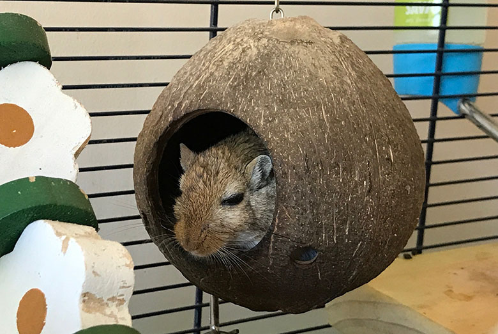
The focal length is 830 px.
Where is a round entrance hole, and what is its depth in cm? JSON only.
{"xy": [215, 185], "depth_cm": 32.6}
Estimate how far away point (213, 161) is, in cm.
33.8
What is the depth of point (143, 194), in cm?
30.4
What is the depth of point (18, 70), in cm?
23.5
